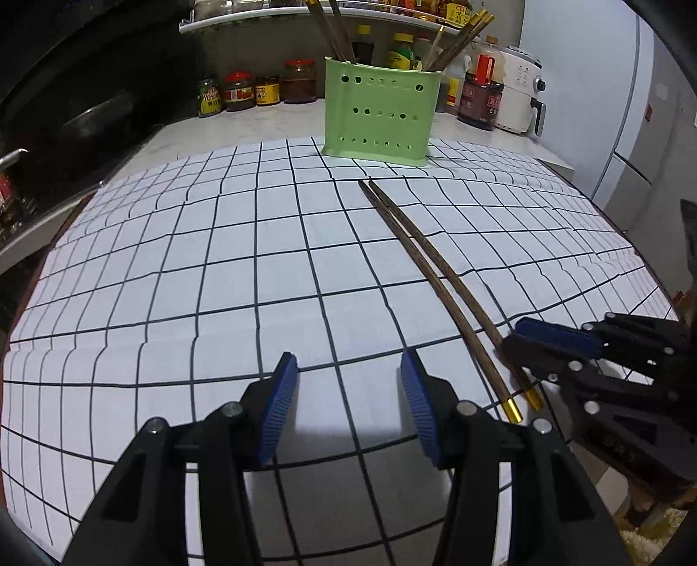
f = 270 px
[request] How much distance separates the camera from the spot at pixel x=538, y=106? Use a full sentence.
[reply] The spot at pixel x=538, y=106 has a depth from the camera of 51.6 cm.
[request] What distance is the spot at pixel x=199, y=346 from the camera at? Use a full sentence.
[reply] Seen from the camera, the spot at pixel x=199, y=346 lies at a depth of 13.6 cm.
[request] If I'm looking through this camera, how far away is the spot at pixel x=431, y=164? Use a full sentence.
[reply] The z-distance from the camera to the spot at pixel x=431, y=164 is 32.5 cm.
[request] Is the spot at pixel x=325, y=189 or is the spot at pixel x=285, y=508 the farther one from the camera? Use a full sentence.
[reply] Between the spot at pixel x=325, y=189 and the spot at pixel x=285, y=508, the greater distance from the camera belongs to the spot at pixel x=325, y=189.
[request] Would the spot at pixel x=308, y=383 be more than 5.7 cm from the camera in this shot?
[reply] yes
